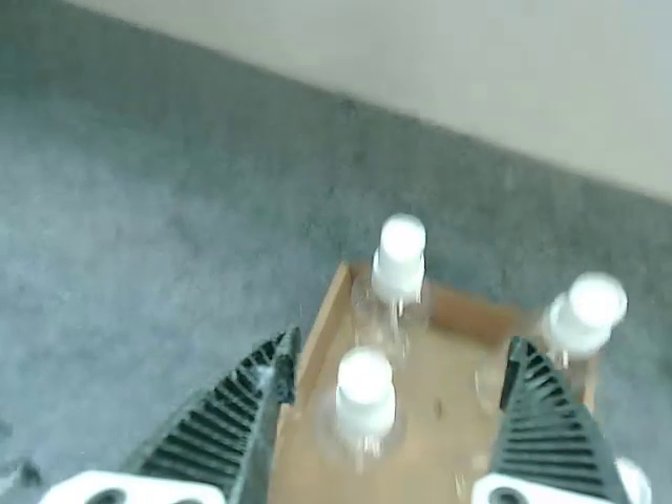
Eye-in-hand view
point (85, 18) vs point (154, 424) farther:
point (85, 18)
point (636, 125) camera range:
32.9cm
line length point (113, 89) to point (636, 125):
42.8cm
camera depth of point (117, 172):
37.9cm
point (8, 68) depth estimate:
44.5cm
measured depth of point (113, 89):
43.0cm
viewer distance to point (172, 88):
42.9cm
